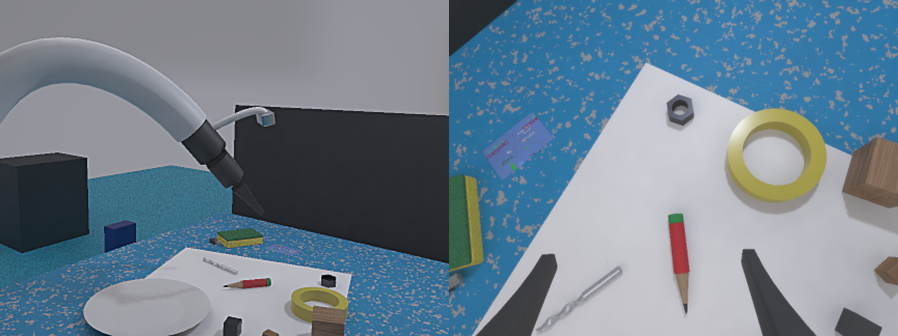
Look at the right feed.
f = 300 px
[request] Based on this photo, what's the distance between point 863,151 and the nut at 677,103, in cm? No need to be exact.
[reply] About 22 centimetres
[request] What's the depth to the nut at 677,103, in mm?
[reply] About 381 millimetres
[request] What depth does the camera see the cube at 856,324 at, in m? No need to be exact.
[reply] About 0.29 metres
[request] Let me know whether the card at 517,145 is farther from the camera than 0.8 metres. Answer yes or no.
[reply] No
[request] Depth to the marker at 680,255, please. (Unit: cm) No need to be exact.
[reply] About 33 centimetres
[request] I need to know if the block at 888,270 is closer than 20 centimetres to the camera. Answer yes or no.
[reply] No
